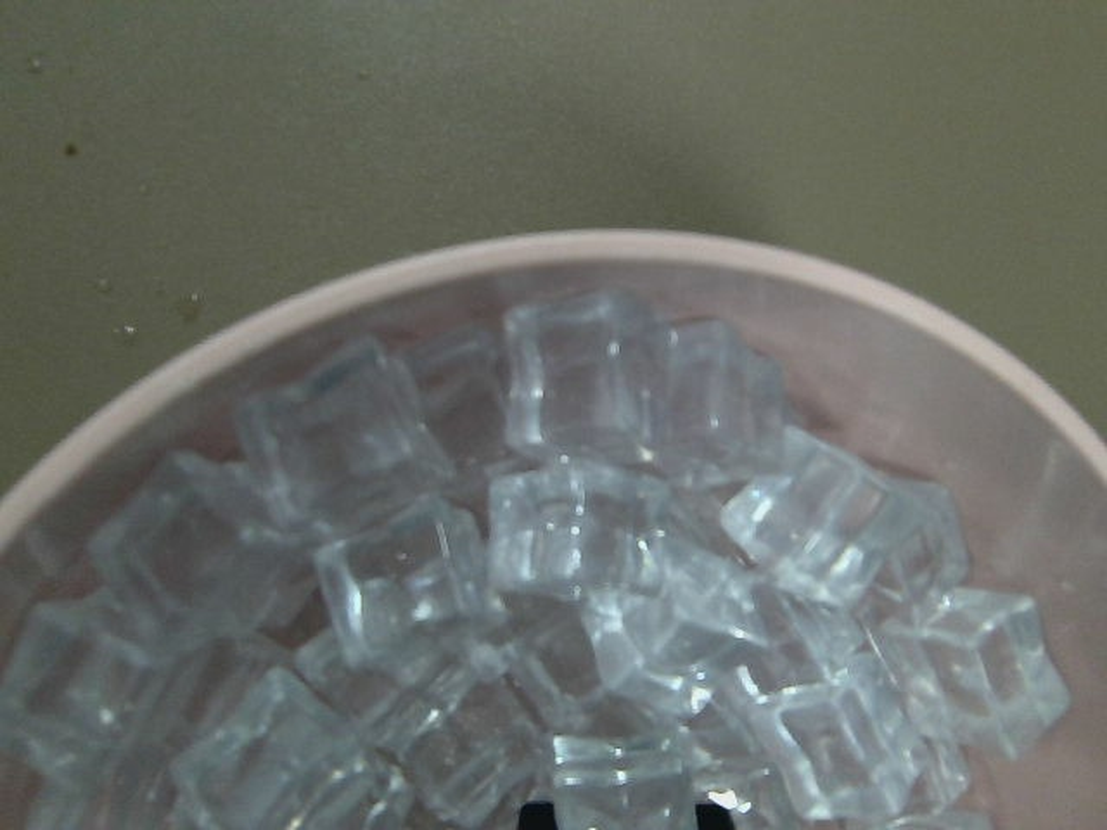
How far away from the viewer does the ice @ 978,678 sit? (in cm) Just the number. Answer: 14.9
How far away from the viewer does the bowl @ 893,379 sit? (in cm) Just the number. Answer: 12.7
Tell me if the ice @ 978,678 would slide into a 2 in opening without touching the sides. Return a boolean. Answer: True
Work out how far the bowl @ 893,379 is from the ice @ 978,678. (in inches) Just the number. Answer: 2.5
